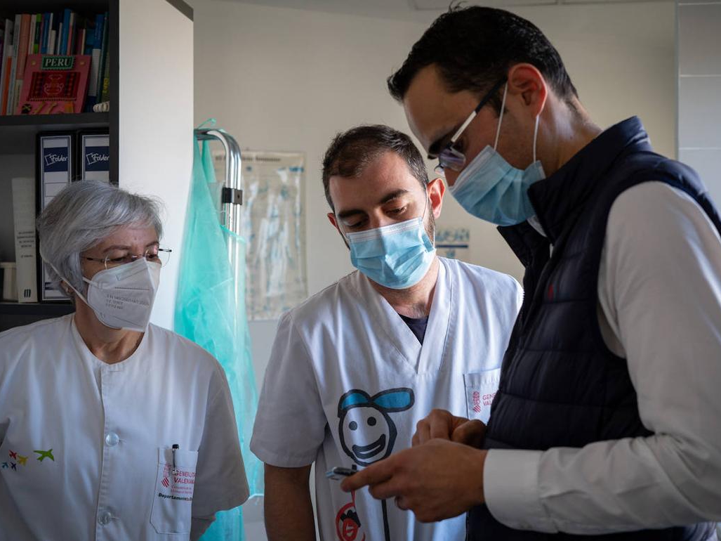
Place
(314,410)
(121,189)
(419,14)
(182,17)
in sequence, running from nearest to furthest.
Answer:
(314,410), (121,189), (182,17), (419,14)

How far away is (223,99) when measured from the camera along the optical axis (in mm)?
3306

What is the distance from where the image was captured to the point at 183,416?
1.63 metres

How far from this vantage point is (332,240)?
347 centimetres

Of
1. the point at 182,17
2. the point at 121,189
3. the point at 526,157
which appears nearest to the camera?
the point at 526,157

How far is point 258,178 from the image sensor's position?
132 inches

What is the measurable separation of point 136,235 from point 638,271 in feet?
4.22

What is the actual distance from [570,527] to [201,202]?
1.67 meters

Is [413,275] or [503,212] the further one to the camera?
[413,275]

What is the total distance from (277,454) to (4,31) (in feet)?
4.58

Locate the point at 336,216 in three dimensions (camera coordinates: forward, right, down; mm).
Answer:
(1521, -53, -121)

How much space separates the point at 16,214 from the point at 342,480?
1382mm

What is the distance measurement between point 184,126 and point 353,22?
161 cm

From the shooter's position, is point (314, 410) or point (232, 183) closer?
point (314, 410)

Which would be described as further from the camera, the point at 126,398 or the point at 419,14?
the point at 419,14

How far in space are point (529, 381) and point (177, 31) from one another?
1.67 m

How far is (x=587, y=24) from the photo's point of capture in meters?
3.39

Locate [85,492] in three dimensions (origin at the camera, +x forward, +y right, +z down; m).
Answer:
(1.52, -0.60, 0.49)

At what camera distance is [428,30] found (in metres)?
1.05

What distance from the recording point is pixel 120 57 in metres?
1.71

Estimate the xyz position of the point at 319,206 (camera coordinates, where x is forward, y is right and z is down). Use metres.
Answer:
(3.44, -0.20, -0.32)

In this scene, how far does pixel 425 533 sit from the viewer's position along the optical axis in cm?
138

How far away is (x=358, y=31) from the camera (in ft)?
11.3
